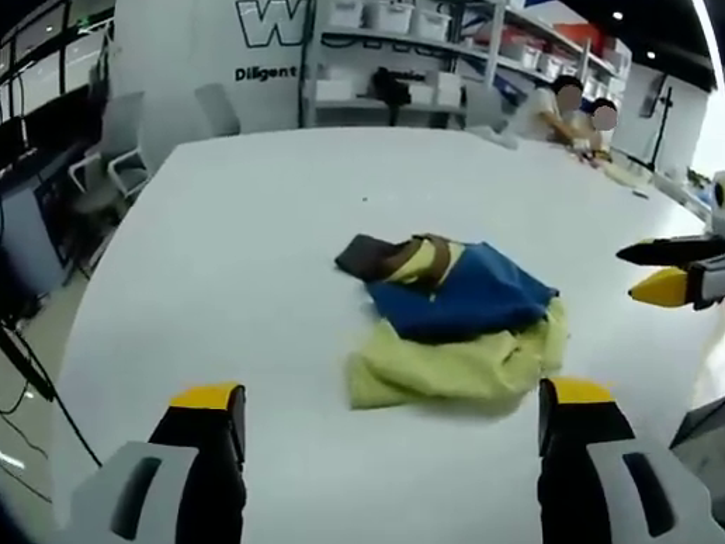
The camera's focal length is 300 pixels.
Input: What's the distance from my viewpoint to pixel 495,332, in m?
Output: Roughly 0.270 m
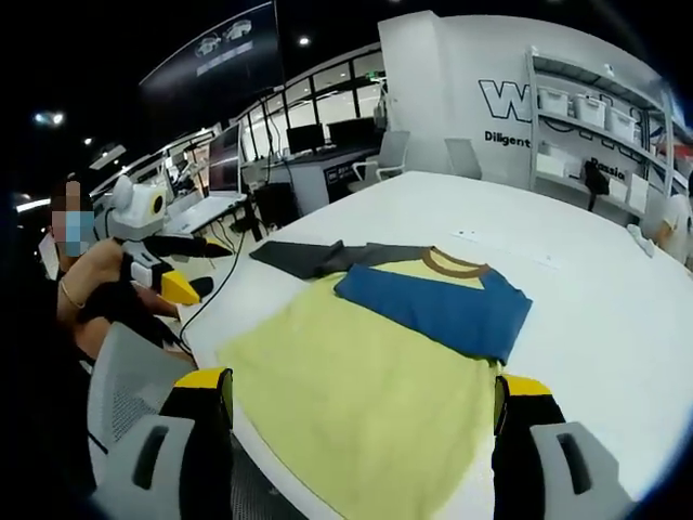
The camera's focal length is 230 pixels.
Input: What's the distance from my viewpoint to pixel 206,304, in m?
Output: Roughly 0.408 m
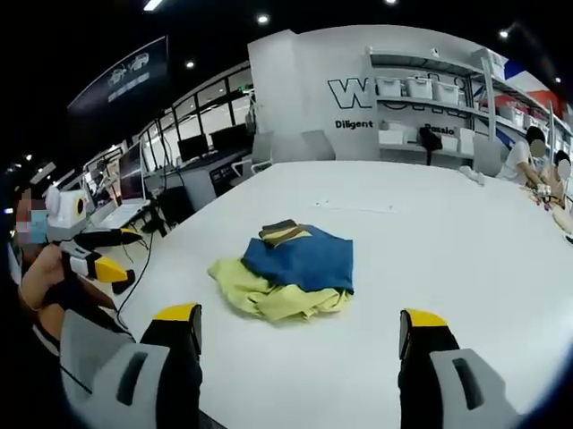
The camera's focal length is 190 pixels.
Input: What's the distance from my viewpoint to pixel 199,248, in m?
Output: Roughly 0.464 m
